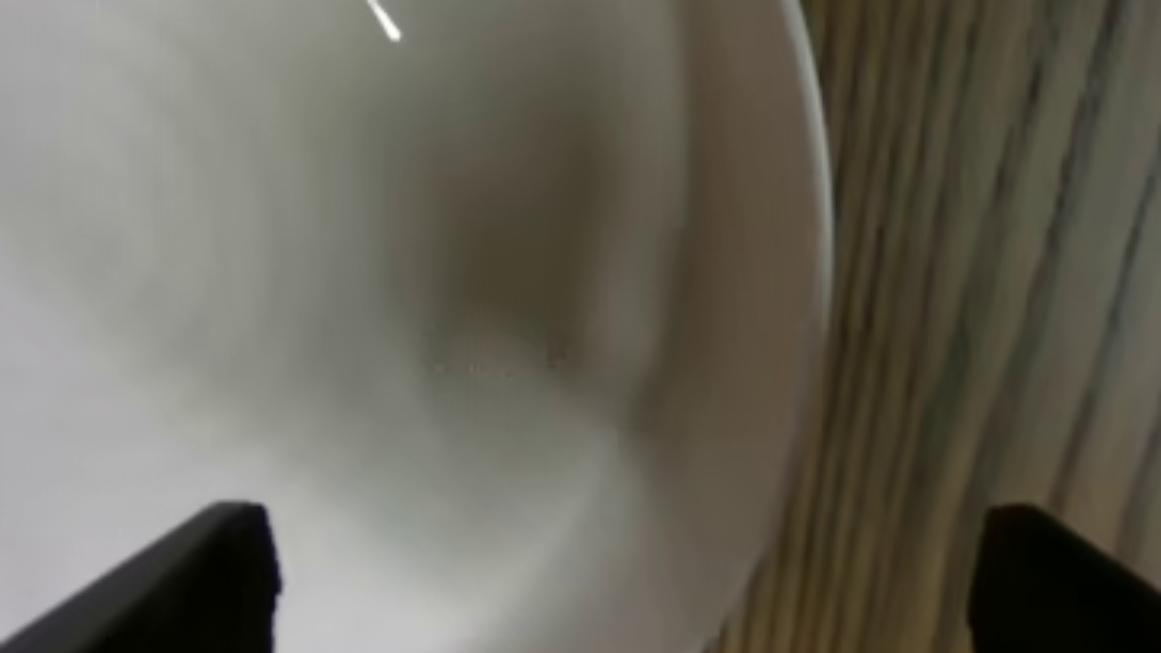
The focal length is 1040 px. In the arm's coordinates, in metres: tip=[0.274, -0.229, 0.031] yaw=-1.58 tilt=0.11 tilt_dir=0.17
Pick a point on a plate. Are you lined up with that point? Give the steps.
Plate: at (209, 129)
Spot straight below the gripper: (614, 376)
Offset right in the image ≈ -0.047 m
Offset up in the image ≈ 0.031 m
Image right, in the arm's axes = (cos(yaw), sin(yaw)) = (cos(-1.58), sin(-1.58)) = (-0.009, -1.000)
Image up, in the arm's axes = (-sin(yaw), cos(yaw)) = (1.000, -0.009)
Move = offset right × image right + offset up × image up = -0.047 × (-0.009, -1.000) + 0.031 × (1.000, -0.009) = (0.031, 0.047) m
Target = tip + move = (0.274, -0.229) + (0.031, 0.047) = (0.305, -0.182) m
Distance to move = √(0.031² + 0.047²) = 0.056 m
Lined up (within 0.02 m)? 0.056 ≥ 0.02, so no
